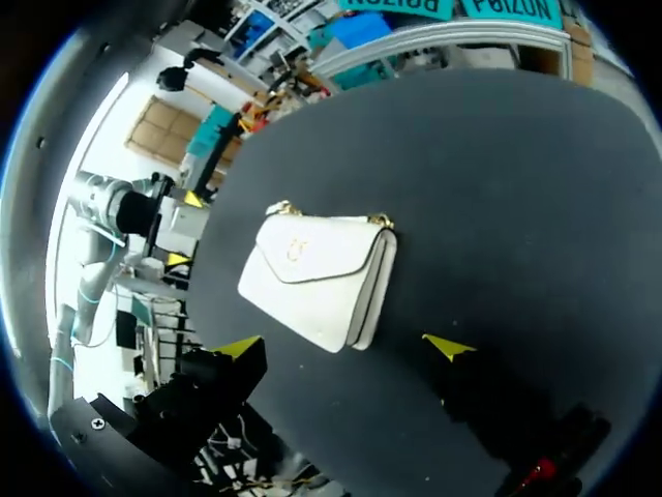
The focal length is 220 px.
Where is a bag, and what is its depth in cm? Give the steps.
Pixel: (322, 283)
Opposite edges: (298, 334), (336, 217)
Apparent size = sqrt((336 - 298)^2 + (334 - 217)^2) = 123 px
Physical size ≈ 13.3 cm
Depth = focal length * physical size / apparent size = 220 * 13.3 / 123 = 23.8 cm
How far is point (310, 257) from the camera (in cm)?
23.6
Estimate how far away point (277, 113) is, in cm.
254.8
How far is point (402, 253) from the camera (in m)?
0.235
